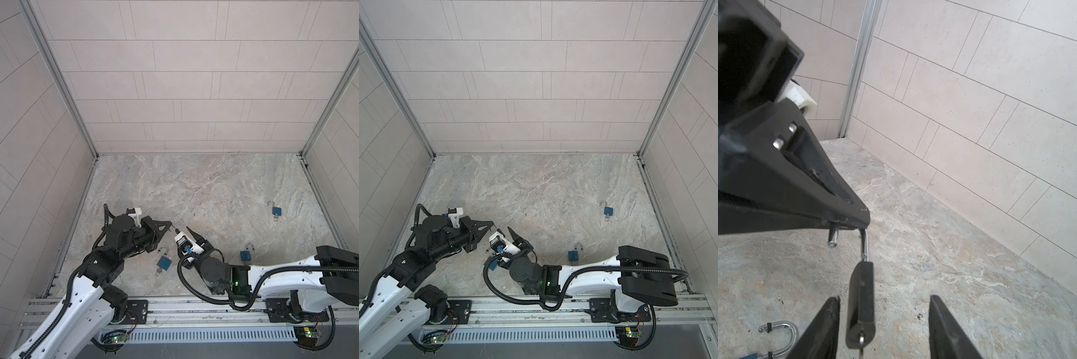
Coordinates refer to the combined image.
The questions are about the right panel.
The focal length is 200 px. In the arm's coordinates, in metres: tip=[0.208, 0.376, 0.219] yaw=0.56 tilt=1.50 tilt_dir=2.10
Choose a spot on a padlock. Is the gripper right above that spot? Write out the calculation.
Padlock: at (861, 299)
Going straight down, the gripper lands at: (876, 309)
Error right in the image ≈ -0.008 m
Error up in the image ≈ 0.003 m
Image right, in the arm's axes = (cos(yaw), sin(yaw)) = (cos(0.56), sin(0.56)) = (0.847, 0.531)
Image up, in the arm's axes = (-sin(yaw), cos(yaw)) = (-0.531, 0.847)
Move = error right × image right + error up × image up = -0.008 × (0.847, 0.531) + 0.003 × (-0.531, 0.847) = (-0.008, -0.002) m
Target = tip + move = (0.208, 0.376) + (-0.008, -0.002) = (0.200, 0.374) m
Distance to move = √((-0.008)² + (-0.002)²) = 0.008 m
Lined up (within 0.02 m)? 0.008 < 0.02, so yes
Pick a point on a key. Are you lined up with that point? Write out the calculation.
Key: at (861, 341)
Going straight down, the gripper lands at: (876, 309)
Error right in the image ≈ -0.004 m
Error up in the image ≈ -0.008 m
Image right, in the arm's axes = (cos(yaw), sin(yaw)) = (cos(0.56), sin(0.56)) = (0.847, 0.531)
Image up, in the arm's axes = (-sin(yaw), cos(yaw)) = (-0.531, 0.847)
Move = error right × image right + error up × image up = -0.004 × (0.847, 0.531) + (-0.008) × (-0.531, 0.847) = (0.001, -0.009) m
Target = tip + move = (0.208, 0.376) + (0.001, -0.009) = (0.209, 0.367) m
Distance to move = √(0.001² + (-0.009)²) = 0.009 m
Lined up (within 0.02 m)? 0.009 < 0.02, so yes
